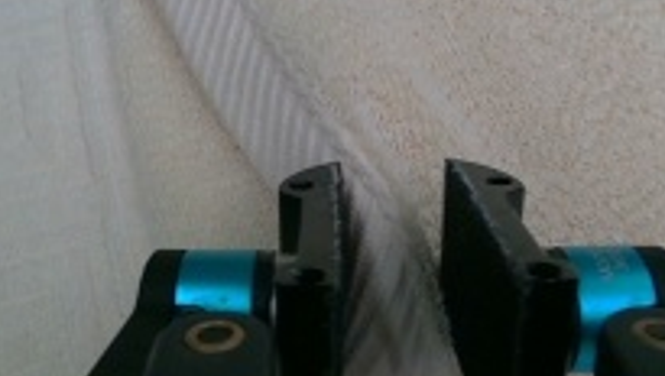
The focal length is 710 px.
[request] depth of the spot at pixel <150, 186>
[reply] 16.9 cm.
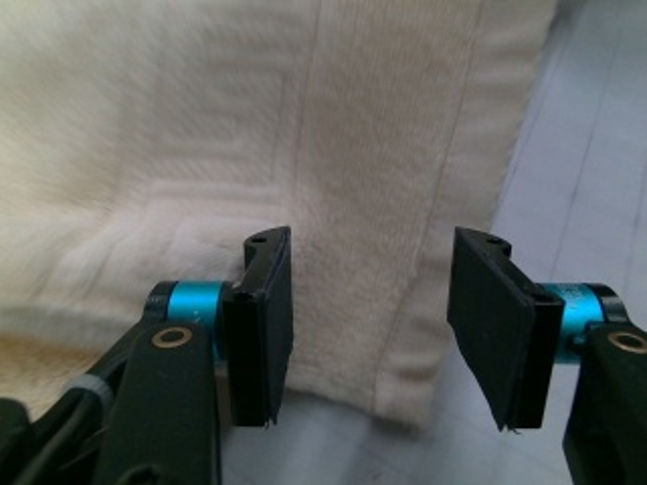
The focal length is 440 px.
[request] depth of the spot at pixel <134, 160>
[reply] 15.8 cm.
